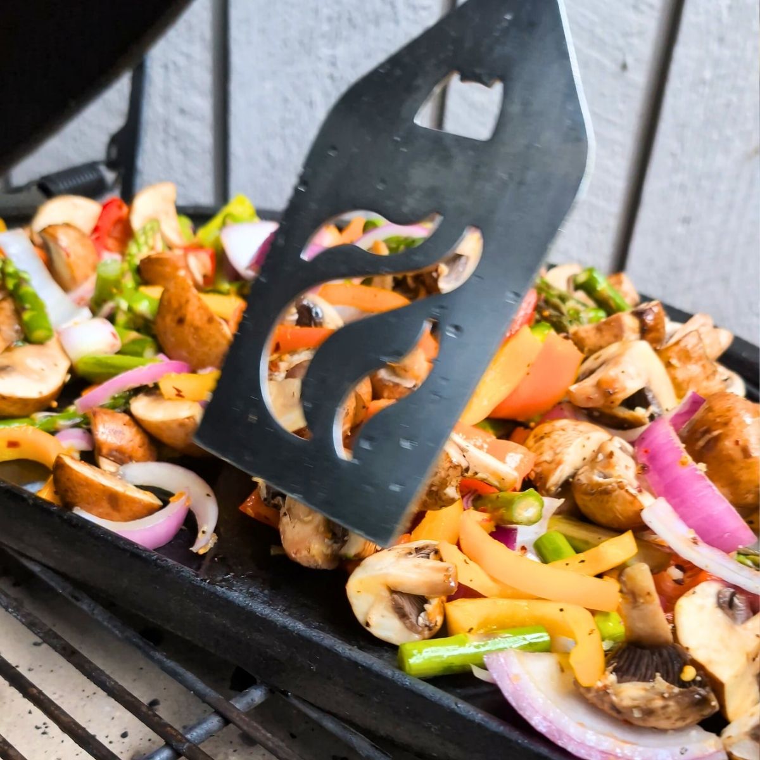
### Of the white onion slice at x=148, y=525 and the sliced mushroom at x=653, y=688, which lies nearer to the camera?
The sliced mushroom.

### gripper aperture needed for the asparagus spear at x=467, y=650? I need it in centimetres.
1.1 cm.

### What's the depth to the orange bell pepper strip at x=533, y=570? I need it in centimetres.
35.5 cm.

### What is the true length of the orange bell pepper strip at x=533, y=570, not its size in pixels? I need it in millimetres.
55 mm.

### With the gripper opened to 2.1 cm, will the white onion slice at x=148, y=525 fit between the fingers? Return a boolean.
True

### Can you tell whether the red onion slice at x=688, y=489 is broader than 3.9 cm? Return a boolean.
False

